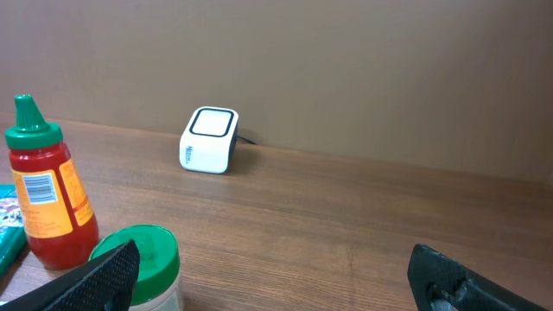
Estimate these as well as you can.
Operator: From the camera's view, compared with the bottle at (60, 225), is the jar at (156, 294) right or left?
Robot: Right.
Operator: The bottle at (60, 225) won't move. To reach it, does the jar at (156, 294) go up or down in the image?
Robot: Up.
